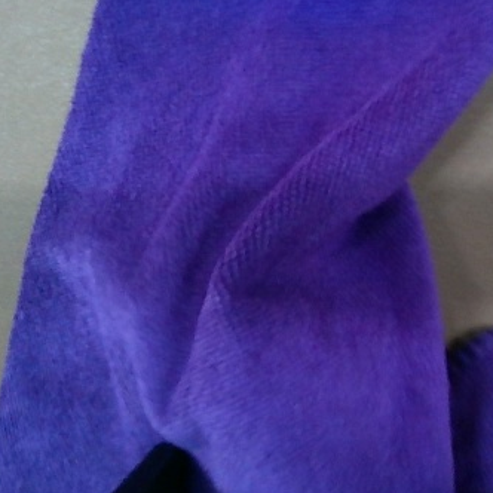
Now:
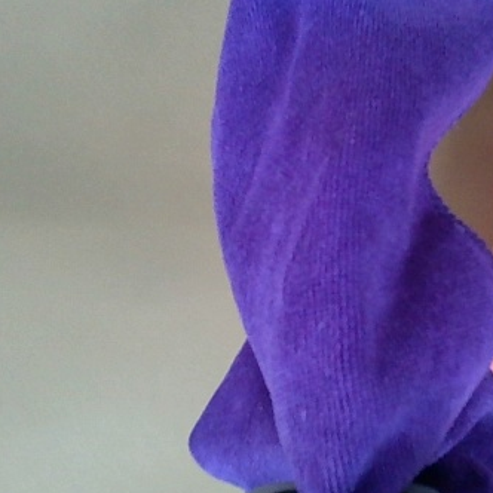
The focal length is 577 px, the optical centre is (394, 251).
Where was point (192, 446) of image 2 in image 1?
moved
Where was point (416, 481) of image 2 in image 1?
moved
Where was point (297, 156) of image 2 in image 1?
moved
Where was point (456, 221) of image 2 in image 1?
moved
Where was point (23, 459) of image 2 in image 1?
out of view
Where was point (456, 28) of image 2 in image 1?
moved
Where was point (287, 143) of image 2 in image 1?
moved
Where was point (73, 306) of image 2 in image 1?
out of view
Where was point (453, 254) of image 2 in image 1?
moved
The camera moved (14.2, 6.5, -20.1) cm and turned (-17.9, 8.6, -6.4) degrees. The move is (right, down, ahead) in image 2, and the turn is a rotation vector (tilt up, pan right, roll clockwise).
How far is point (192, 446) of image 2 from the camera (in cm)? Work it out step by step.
In image 1: it moved, so can't triangulate
Depth by eye ≈ 14.6 cm
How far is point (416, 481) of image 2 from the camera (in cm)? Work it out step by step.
In image 1: it moved, so can't triangulate
Depth by eye ≈ 13.2 cm
